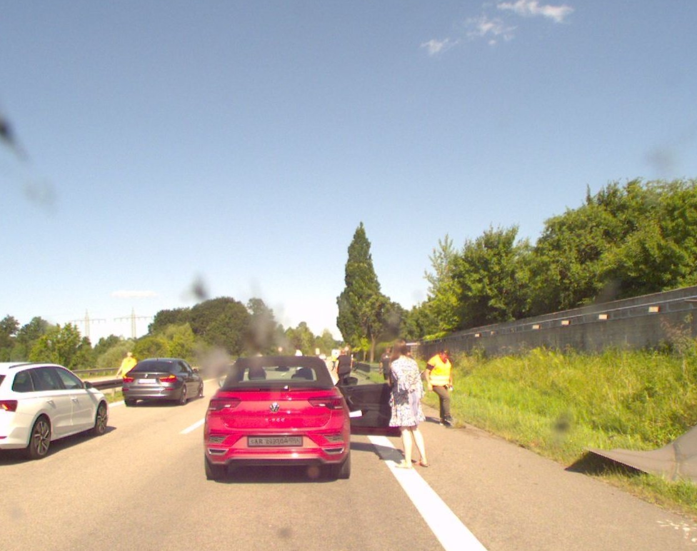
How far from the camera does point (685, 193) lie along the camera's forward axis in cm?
1778

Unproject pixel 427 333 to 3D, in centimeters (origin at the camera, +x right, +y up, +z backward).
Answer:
(587, -447, -4684)

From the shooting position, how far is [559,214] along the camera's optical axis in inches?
923

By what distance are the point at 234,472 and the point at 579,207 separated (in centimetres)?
1832

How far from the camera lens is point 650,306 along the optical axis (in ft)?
50.6

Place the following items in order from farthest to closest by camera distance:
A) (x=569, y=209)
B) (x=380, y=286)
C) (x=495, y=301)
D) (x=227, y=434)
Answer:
(x=380, y=286) > (x=495, y=301) > (x=569, y=209) > (x=227, y=434)

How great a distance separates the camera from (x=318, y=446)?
671 centimetres

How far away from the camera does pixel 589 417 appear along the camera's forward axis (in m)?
13.2

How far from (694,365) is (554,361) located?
22.2ft

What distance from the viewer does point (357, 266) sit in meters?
64.9

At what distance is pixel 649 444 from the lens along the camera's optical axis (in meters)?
10.6

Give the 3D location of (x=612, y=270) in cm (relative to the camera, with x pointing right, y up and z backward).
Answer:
(798, 4, -1958)

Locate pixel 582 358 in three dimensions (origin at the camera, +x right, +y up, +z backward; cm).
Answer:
(680, -249, -1845)

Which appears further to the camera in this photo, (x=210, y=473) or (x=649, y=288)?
(x=649, y=288)

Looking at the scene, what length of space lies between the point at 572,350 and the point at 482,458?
1102cm

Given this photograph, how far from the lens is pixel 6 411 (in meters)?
7.86

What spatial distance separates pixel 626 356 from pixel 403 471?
9.74 m

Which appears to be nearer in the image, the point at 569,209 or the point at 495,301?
the point at 569,209

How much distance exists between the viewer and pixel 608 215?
71.6 ft

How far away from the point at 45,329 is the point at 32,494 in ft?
227

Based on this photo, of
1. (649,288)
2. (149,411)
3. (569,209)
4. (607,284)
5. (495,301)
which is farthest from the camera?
(495,301)

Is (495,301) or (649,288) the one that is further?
(495,301)

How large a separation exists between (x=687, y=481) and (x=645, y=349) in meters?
9.86
